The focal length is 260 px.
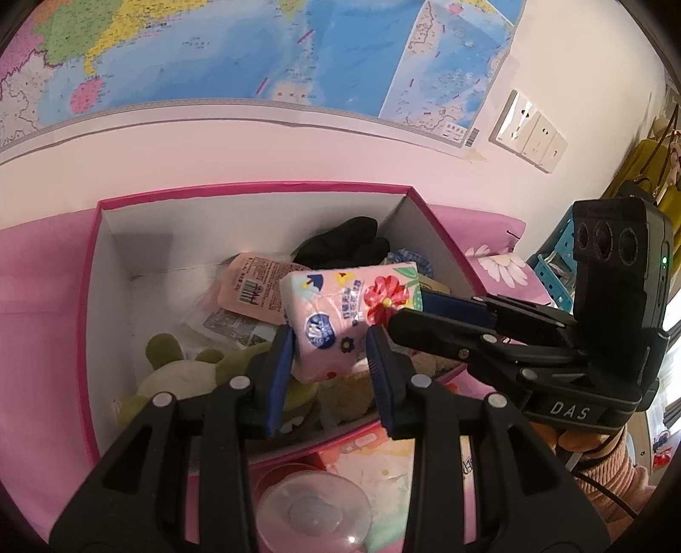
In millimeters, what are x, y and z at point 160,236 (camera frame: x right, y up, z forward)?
(-133, 25, 170)

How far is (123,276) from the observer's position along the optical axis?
16.4 centimetres

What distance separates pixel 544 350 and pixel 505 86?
31.8cm

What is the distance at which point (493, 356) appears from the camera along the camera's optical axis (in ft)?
0.278

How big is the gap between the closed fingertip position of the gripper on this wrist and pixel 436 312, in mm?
63

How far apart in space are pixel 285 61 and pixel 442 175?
24.2cm

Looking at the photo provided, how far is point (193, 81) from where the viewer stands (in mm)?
140

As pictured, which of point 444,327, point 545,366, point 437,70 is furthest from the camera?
point 437,70

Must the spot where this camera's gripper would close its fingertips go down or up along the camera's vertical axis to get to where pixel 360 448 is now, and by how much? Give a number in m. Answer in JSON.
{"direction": "down", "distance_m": 0.070}

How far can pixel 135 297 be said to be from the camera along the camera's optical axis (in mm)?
179

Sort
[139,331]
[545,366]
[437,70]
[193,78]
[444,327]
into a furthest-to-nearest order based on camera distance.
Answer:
[437,70] → [139,331] → [193,78] → [444,327] → [545,366]

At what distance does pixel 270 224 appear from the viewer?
216 mm

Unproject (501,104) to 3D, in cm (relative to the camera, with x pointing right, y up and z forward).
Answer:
(21.6, 20.8, 22.9)

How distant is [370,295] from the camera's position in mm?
121

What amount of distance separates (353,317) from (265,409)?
0.060 metres

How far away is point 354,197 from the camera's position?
229mm

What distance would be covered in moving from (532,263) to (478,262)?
1.818ft

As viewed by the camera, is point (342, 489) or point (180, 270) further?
point (180, 270)

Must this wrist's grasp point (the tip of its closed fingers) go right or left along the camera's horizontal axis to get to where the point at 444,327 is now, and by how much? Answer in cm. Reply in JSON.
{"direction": "right", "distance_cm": 5.0}

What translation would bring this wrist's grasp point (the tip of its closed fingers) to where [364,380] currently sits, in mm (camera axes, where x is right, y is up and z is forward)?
(22, -39, 30)

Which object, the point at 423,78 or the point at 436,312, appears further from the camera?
the point at 423,78

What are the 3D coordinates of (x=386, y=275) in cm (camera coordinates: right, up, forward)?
(2.7, -0.4, 12.7)

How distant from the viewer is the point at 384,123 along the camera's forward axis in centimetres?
22.7

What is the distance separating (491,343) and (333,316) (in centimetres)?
6.9

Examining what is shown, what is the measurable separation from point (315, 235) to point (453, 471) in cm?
22.8

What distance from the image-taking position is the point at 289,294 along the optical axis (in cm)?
11.1
